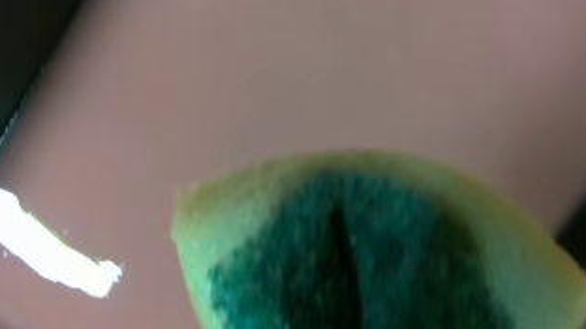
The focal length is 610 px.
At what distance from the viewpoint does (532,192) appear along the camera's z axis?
0.661 feet

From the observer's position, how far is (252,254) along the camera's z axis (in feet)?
0.24

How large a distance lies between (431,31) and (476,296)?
13.7cm

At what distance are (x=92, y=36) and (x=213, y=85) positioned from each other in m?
0.04

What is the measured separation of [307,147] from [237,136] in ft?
0.08

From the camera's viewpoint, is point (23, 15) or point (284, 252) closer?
point (284, 252)

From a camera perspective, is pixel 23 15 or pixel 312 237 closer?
pixel 312 237

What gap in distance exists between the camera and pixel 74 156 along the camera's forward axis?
21.7 centimetres

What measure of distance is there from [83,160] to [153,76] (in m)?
0.04

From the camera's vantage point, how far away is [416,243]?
74mm

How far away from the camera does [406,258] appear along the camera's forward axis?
73 millimetres

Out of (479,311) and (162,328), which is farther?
(162,328)

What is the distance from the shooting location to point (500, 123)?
0.648ft

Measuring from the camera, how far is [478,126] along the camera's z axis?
0.20 meters

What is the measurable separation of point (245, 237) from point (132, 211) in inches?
5.97

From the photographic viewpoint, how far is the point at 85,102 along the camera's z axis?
212mm

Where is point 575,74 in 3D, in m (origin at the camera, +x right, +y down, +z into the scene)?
(0.093, -0.030, 0.191)

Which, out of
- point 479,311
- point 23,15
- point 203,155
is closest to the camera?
point 479,311

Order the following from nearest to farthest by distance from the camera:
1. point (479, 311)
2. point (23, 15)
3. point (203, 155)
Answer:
point (479, 311), point (23, 15), point (203, 155)

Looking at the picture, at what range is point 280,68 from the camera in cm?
20.2

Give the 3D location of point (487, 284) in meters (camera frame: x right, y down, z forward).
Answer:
(0.024, 0.015, 0.073)

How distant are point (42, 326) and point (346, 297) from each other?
7.60 inches

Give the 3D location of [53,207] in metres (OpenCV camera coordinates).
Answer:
(-0.082, 0.015, 0.222)
